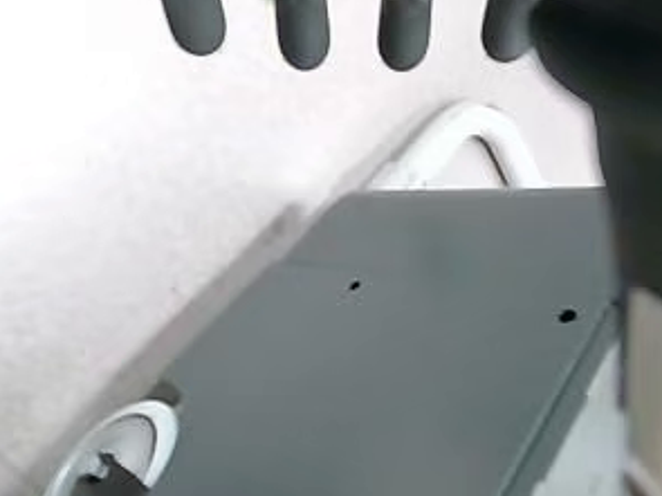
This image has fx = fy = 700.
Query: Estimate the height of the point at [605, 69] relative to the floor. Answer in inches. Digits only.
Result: 24.2
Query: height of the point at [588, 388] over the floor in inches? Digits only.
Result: 17.2
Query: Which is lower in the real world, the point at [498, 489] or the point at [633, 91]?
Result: point at [498, 489]
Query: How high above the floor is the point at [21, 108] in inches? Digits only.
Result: 0.0
